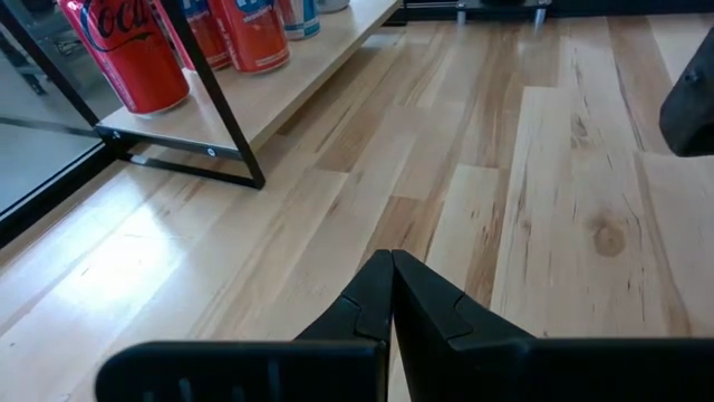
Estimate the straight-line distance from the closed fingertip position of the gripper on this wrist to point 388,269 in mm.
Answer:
21

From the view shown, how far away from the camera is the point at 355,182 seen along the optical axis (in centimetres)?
31.5

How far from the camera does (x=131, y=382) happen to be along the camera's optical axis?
0.118 ft

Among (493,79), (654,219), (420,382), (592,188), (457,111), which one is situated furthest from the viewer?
(493,79)

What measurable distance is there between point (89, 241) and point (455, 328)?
35.3 cm

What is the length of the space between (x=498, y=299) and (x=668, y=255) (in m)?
0.111

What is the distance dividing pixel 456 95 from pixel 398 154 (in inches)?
4.70

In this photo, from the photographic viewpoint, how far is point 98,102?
1.270 feet

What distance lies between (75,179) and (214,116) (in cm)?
16.7

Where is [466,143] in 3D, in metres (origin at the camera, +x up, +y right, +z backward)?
(0.056, 0.099, -0.331)

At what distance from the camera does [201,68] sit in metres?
0.242

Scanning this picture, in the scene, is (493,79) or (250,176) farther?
(493,79)

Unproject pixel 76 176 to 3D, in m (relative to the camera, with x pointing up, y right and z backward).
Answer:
(0.028, -0.292, -0.370)

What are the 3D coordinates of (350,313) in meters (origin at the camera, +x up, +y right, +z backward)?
(-0.020, -0.002, -0.067)

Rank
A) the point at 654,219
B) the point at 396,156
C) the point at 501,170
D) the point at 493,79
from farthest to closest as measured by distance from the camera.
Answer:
1. the point at 493,79
2. the point at 396,156
3. the point at 501,170
4. the point at 654,219

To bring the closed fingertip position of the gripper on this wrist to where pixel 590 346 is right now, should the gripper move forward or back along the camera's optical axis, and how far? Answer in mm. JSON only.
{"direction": "back", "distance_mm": 75}

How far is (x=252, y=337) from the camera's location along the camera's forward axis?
8.79 inches

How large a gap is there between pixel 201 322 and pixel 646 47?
1.751ft

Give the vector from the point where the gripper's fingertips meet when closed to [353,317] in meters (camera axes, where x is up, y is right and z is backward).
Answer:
(-0.001, -0.011, 0.045)

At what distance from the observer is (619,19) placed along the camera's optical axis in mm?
474

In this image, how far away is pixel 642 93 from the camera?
13.69 inches

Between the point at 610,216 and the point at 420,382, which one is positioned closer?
the point at 420,382

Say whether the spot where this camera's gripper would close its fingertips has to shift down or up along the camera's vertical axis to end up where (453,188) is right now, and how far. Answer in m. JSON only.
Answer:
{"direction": "up", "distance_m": 0.032}

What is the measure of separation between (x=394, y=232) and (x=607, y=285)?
0.137m

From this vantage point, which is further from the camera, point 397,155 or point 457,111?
point 457,111

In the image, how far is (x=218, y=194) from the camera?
1.087ft

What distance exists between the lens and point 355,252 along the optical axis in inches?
10.22
